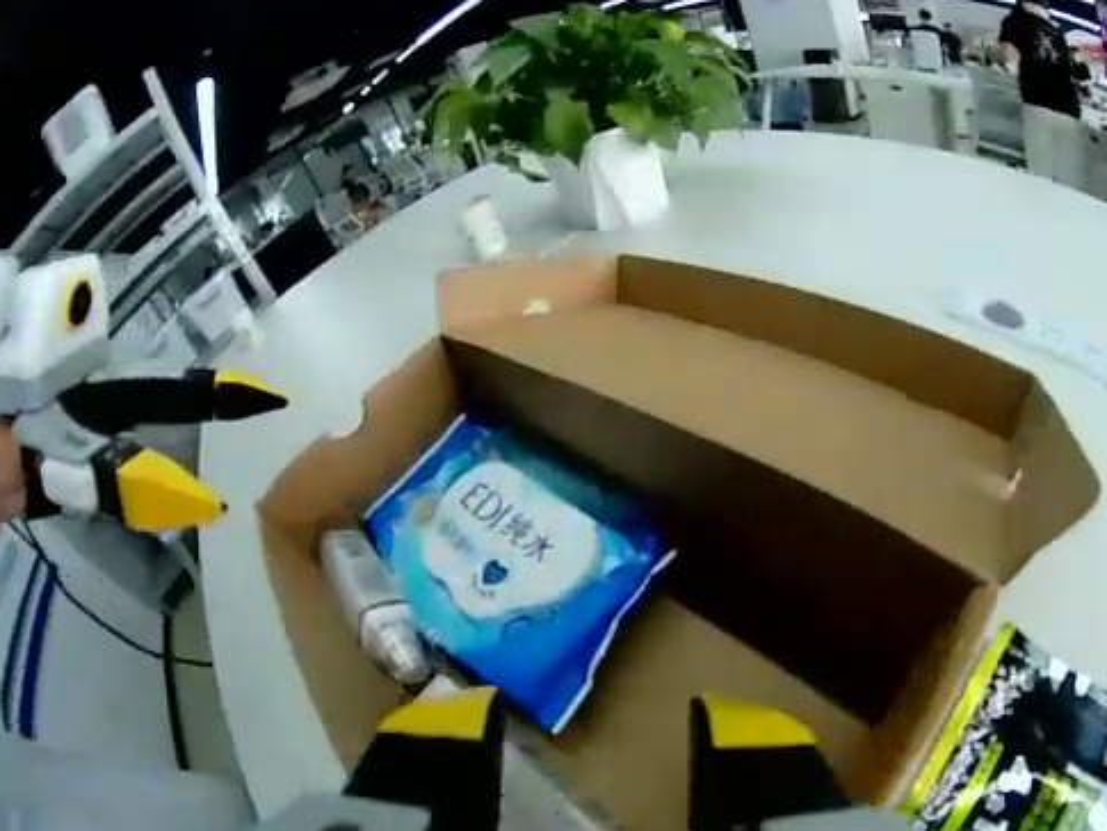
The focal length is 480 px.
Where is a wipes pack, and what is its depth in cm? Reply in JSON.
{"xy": [519, 558], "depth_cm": 22.0}
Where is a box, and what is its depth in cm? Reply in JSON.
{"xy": [847, 471], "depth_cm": 13.6}
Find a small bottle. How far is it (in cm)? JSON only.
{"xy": [382, 619], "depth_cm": 20.5}
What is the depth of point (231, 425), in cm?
58.3
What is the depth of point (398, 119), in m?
4.779
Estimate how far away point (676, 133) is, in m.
0.440
